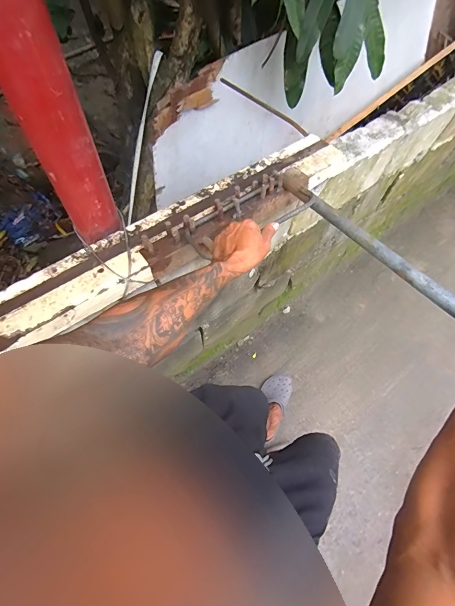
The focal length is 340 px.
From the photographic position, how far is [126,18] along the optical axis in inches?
36.51

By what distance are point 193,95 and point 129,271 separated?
70.0 cm

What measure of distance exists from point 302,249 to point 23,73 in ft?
2.894

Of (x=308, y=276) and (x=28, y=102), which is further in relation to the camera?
(x=308, y=276)

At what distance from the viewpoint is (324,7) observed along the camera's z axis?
95.2 cm

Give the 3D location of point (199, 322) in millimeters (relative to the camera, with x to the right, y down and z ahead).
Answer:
(-86, 60, 1014)

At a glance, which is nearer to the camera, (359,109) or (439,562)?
(439,562)

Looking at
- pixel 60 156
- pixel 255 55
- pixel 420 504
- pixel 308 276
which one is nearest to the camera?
pixel 420 504

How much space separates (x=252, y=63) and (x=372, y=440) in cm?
145.8

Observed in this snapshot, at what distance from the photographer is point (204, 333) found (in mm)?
1114

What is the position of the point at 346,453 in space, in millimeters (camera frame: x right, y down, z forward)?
(468, 588, 1319)

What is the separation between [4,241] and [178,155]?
5.854ft

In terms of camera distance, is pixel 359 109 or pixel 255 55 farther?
pixel 359 109

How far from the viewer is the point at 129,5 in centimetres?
88.4

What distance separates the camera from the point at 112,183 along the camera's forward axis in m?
2.620

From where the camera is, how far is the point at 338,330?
1.528 m

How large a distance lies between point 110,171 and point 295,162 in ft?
7.152

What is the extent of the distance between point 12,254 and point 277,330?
6.055 ft

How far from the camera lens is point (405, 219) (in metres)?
1.772

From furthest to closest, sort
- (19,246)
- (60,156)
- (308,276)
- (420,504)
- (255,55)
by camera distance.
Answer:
(19,246)
(308,276)
(255,55)
(60,156)
(420,504)

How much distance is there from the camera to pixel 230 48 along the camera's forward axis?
42.10 inches

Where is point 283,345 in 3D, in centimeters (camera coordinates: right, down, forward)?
(24.8, 18.7, 148.5)

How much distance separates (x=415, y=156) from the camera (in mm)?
1123
